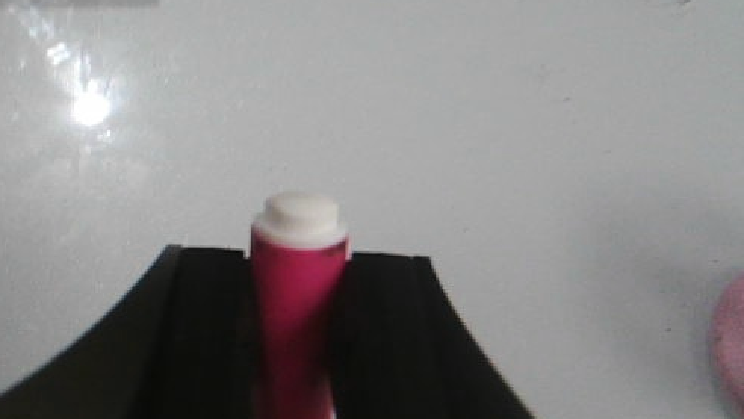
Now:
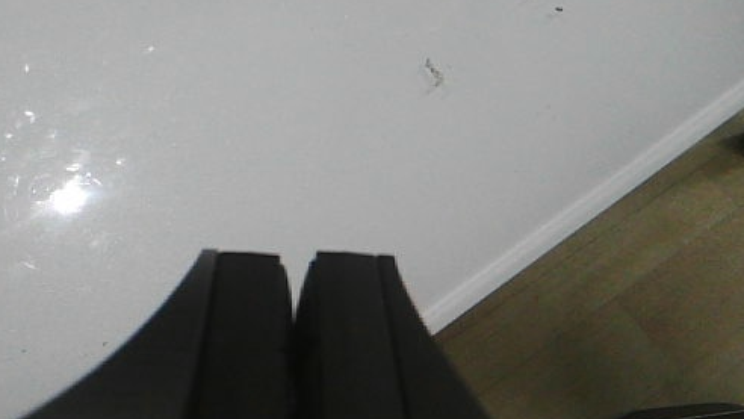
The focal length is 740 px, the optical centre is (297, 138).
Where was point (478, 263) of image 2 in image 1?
out of view
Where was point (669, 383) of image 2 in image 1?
out of view
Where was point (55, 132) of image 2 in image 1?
out of view
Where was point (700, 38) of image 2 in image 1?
out of view
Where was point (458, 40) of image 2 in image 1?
out of view
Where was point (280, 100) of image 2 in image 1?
out of view
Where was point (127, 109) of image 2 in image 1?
out of view
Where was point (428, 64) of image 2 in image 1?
out of view
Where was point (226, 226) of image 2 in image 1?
out of view
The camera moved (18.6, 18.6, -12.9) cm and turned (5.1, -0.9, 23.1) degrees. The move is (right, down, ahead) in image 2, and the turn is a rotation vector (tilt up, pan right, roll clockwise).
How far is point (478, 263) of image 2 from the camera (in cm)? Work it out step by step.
Same point in image 1: out of view, so can't triangulate
Depth ≈ 33.0 cm
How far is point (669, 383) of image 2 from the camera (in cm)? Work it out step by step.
Same point in image 1: out of view, so can't triangulate
Depth ≈ 99.8 cm
